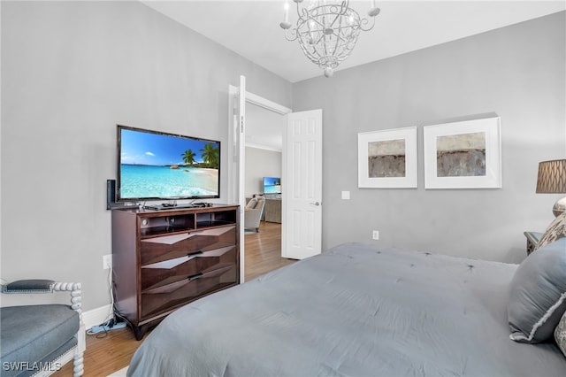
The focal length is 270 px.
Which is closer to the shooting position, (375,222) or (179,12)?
(179,12)

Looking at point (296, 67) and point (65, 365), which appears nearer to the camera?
point (65, 365)

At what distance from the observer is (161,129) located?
2645 mm

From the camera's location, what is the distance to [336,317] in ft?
3.45

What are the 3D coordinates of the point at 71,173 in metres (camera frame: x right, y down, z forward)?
(-1.59, -0.11, 2.06)

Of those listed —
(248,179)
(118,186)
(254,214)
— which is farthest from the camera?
(248,179)

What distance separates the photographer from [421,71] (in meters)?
3.37

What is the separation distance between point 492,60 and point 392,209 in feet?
6.37

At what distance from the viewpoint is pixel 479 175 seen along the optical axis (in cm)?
298

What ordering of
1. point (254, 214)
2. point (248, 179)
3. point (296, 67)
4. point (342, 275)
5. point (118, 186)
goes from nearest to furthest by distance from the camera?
point (342, 275), point (118, 186), point (296, 67), point (254, 214), point (248, 179)

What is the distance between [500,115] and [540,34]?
0.82 meters

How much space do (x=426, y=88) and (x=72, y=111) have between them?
3.61 meters

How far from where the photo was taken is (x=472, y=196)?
304 centimetres

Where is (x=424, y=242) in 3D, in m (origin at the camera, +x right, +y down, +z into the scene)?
(1.72, 0.65, 3.33)

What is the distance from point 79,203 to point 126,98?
3.16 ft

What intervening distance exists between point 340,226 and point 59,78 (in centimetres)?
342

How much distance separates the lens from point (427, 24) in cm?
286

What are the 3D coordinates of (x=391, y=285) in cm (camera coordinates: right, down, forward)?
(55, 49, 139)

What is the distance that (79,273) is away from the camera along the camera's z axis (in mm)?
2117

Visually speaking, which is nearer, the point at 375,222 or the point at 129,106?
the point at 129,106

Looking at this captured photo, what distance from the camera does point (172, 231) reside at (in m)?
2.21

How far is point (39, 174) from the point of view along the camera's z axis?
192cm

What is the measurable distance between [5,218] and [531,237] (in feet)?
12.5
